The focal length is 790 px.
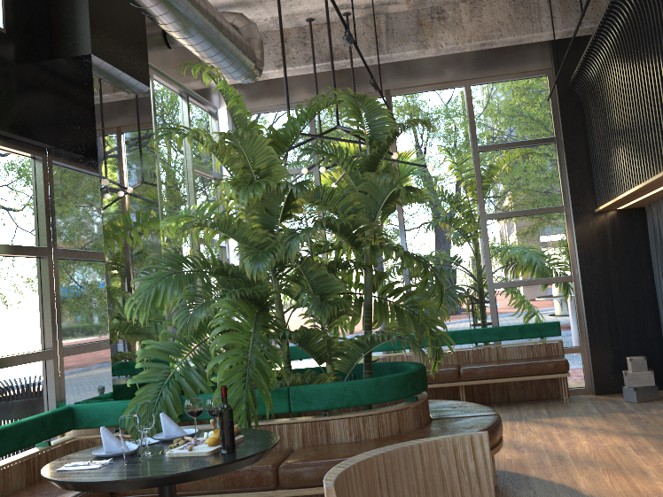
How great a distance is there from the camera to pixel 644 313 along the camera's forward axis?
8660 mm

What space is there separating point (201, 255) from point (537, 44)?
5.25 metres

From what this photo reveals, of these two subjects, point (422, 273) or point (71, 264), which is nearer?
point (71, 264)

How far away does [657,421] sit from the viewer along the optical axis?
23.0ft

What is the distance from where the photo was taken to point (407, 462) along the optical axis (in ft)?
5.04

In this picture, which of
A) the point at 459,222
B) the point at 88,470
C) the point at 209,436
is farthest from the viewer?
the point at 459,222

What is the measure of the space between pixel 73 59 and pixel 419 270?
291 centimetres

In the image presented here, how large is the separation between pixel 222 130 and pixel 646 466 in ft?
20.2

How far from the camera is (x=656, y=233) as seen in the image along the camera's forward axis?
26.7 ft

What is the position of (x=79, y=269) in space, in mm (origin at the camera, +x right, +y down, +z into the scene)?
(-1751, 144, 5553)

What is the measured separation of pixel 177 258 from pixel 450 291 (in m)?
4.34

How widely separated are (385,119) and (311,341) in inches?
68.7

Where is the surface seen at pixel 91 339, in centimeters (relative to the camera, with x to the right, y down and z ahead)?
(-165, 62, 552)

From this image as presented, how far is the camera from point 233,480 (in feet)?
15.3

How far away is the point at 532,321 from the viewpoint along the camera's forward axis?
910 cm

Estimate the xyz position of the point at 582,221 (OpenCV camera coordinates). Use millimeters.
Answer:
(2845, -301, 8813)

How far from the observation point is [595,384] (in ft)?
28.7

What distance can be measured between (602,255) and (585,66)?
219 centimetres

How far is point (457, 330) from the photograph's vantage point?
30.4ft

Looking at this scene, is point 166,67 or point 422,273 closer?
point 166,67

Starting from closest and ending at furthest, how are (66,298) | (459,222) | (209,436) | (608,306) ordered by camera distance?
1. (209,436)
2. (66,298)
3. (608,306)
4. (459,222)

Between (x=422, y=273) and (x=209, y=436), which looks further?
(x=422, y=273)

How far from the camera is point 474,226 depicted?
926 centimetres
